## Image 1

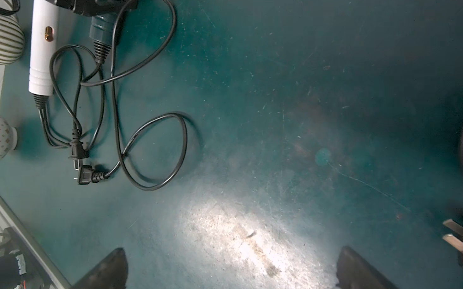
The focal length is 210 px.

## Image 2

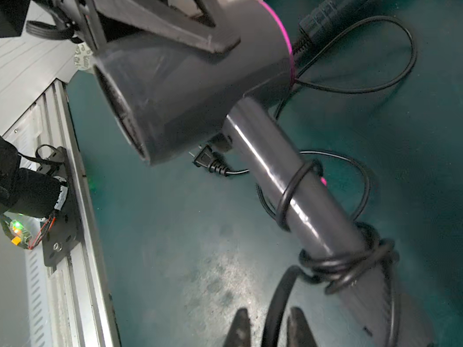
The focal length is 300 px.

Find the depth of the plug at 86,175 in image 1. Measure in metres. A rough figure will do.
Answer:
That's 0.32 m.
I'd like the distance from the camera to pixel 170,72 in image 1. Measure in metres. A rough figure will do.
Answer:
Roughly 0.27 m from the viewpoint.
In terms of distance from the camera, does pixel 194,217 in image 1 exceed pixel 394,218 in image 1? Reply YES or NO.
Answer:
YES.
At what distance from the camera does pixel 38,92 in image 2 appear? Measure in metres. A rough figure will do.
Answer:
The camera is 0.73 m from pixel 38,92 in image 2.
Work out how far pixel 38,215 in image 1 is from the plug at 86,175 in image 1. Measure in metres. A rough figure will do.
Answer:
Best guess: 0.22 m.
